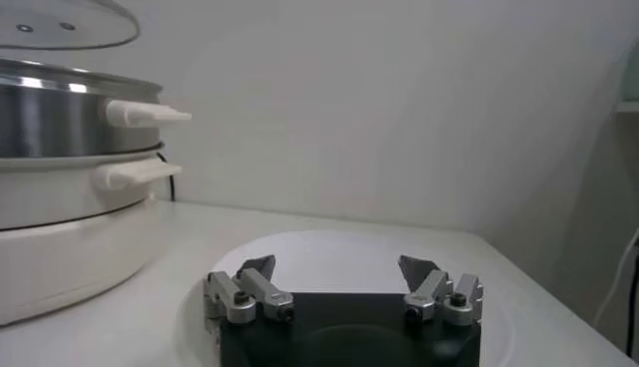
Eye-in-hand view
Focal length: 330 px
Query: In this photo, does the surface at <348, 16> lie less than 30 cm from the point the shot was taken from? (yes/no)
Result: no
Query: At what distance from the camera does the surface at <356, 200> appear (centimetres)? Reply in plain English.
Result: It's roughly 67.0 cm from the lens.
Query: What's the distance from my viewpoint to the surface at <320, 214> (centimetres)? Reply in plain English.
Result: Approximately 67.8 cm.
